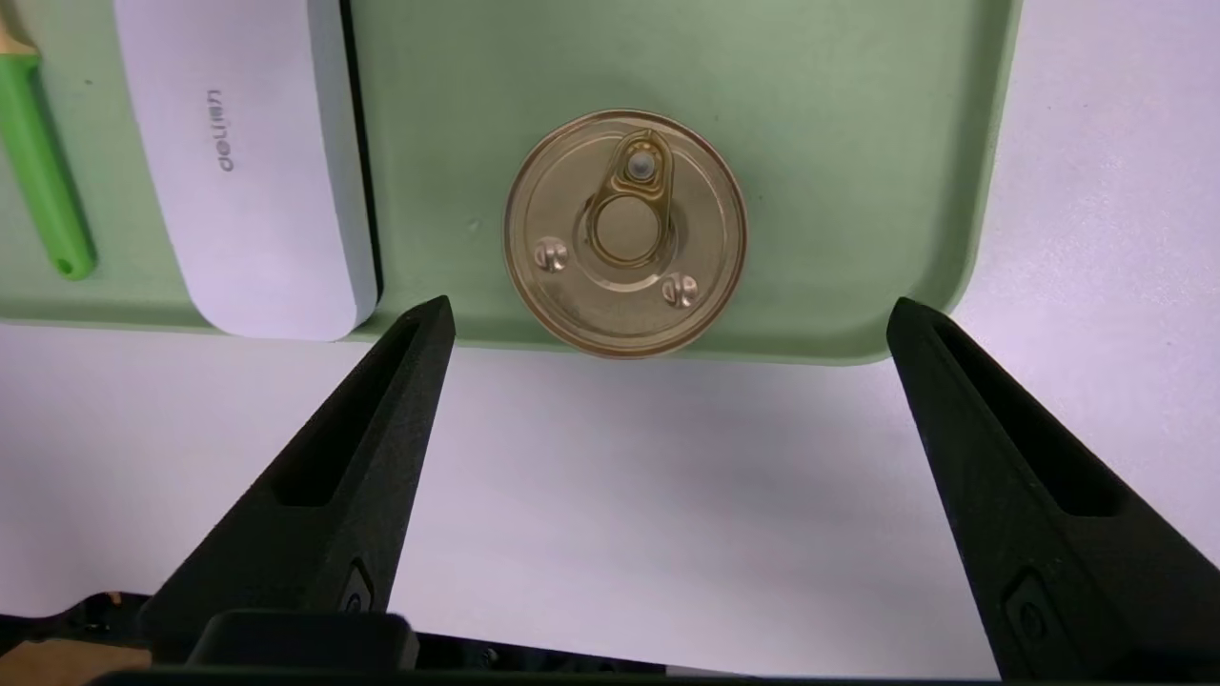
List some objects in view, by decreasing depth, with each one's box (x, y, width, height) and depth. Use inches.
1. green tray: [0, 0, 1020, 364], 7.1 in
2. metal tin can: [504, 111, 243, 247], 6.5 in

